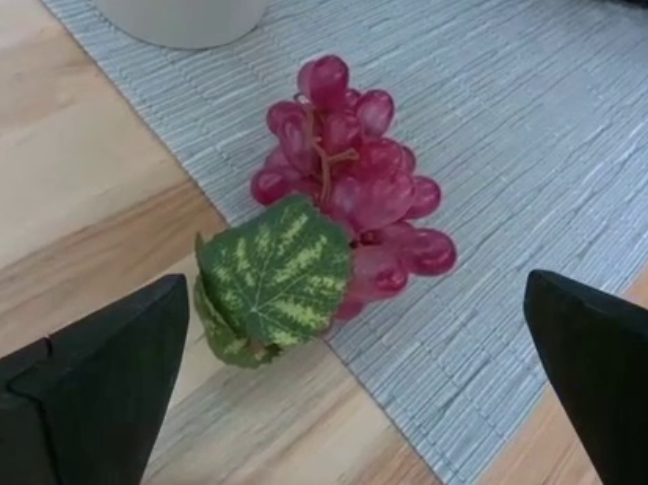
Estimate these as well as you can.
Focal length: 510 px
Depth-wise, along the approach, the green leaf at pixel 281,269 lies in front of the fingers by 0.04 metres.
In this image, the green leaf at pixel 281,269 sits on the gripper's left.
